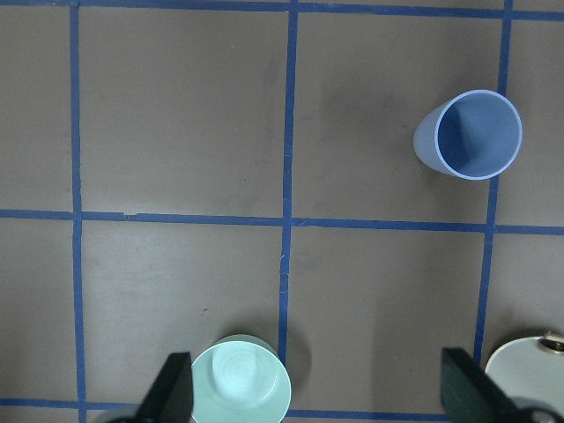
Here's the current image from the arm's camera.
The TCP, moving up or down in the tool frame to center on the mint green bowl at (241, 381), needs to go 18.5 cm down.
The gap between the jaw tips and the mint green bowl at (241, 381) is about 37.6 cm.
